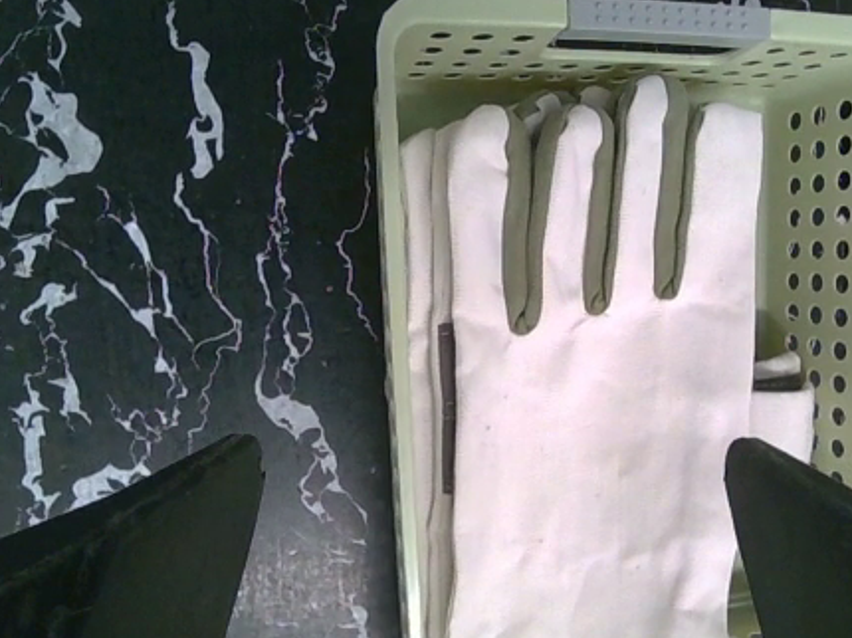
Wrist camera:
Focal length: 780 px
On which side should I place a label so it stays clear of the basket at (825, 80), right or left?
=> Left.
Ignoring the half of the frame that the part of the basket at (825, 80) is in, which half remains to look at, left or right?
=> Left.
